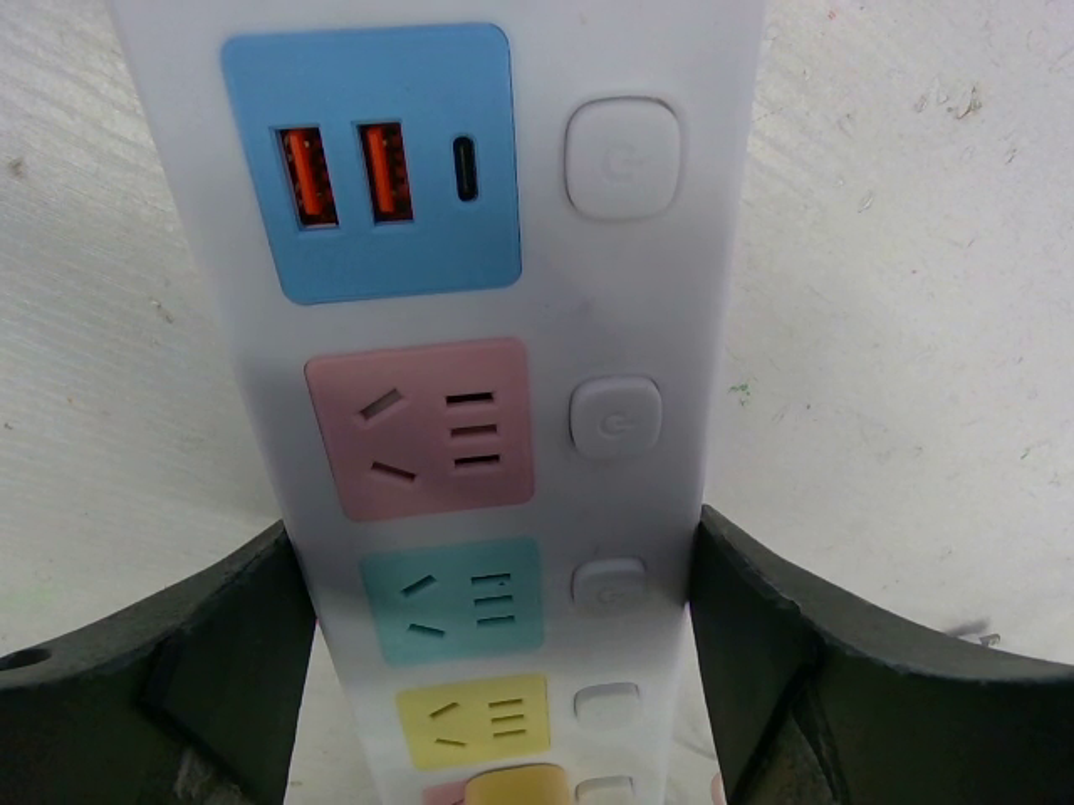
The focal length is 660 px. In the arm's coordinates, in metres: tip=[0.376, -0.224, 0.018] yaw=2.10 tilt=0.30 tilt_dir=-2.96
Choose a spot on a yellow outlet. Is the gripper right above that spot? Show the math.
Yellow outlet: pixel (487, 720)
Going straight down, the gripper lands at: (511, 515)
Error right in the picture ≈ -0.008 m
Error up in the picture ≈ -0.042 m
Picture right, in the arm's axes = (cos(yaw), sin(yaw)) = (cos(2.10), sin(2.10)) = (-0.505, 0.863)
Picture up, in the arm's axes = (-sin(yaw), cos(yaw)) = (-0.863, -0.505)
Move = error right × picture right + error up × picture up = -0.008 × (-0.505, 0.863) + (-0.042) × (-0.863, -0.505) = (0.040, 0.014) m
New position = tip + move = (0.376, -0.224) + (0.040, 0.014) = (0.416, -0.210) m
Distance to move = √(0.040² + 0.014²) = 0.042 m
Lined up (within 0.02 m)? 0.042 ≥ 0.02, so no
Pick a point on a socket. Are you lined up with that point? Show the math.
Socket: pixel (423, 423)
Going straight down, the gripper lands at: (511, 515)
Error right in the picture ≈ -0.015 m
Error up in the picture ≈ 0.042 m
Picture right, in the arm's axes = (cos(yaw), sin(yaw)) = (cos(2.10), sin(2.10)) = (-0.505, 0.863)
Picture up, in the arm's axes = (-sin(yaw), cos(yaw)) = (-0.863, -0.505)
Move = error right × picture right + error up × picture up = -0.015 × (-0.505, 0.863) + 0.042 × (-0.863, -0.505) = (-0.029, -0.034) m
New position = tip + move = (0.376, -0.224) + (-0.029, -0.034) = (0.347, -0.258) m
Distance to move = √((-0.029)² + (-0.034)²) = 0.045 m
Lined up (within 0.02 m)? 0.045 ≥ 0.02, so no
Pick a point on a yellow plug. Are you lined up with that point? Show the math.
Yellow plug: pixel (546, 779)
Going straight down, the gripper lands at: (511, 515)
Error right in the picture ≈ 0.006 m
Error up in the picture ≈ -0.069 m
Picture right, in the arm's axes = (cos(yaw), sin(yaw)) = (cos(2.10), sin(2.10)) = (-0.505, 0.863)
Picture up, in the arm's axes = (-sin(yaw), cos(yaw)) = (-0.863, -0.505)
Move = error right × picture right + error up × picture up = 0.006 × (-0.505, 0.863) + (-0.069) × (-0.863, -0.505) = (0.057, 0.040) m
New position = tip + move = (0.376, -0.224) + (0.057, 0.040) = (0.433, -0.184) m
Distance to move = √(0.057² + 0.040²) = 0.070 m
Lined up (within 0.02 m)? 0.070 ≥ 0.02, so no
